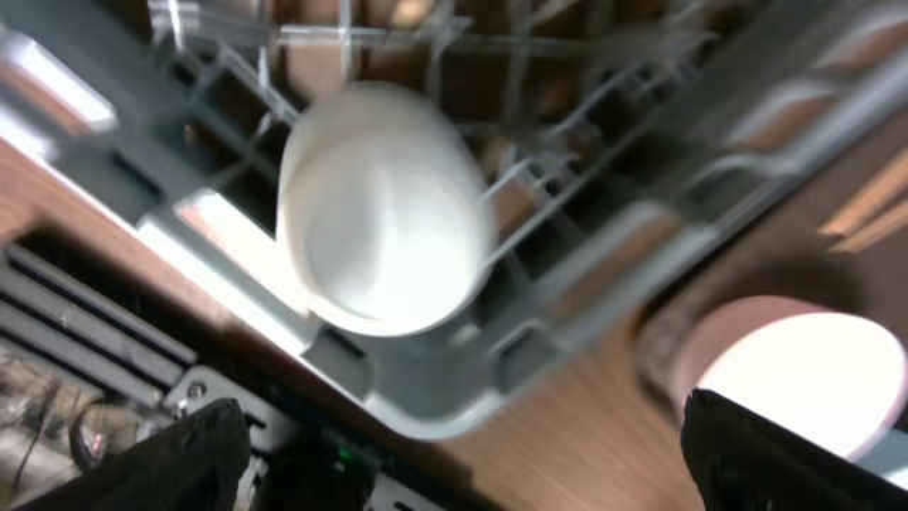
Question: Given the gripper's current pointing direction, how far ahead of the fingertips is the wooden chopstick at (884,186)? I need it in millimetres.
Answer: around 185 millimetres

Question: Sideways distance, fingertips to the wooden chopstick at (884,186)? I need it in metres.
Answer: 0.248 metres right

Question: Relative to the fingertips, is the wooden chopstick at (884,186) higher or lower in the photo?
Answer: higher

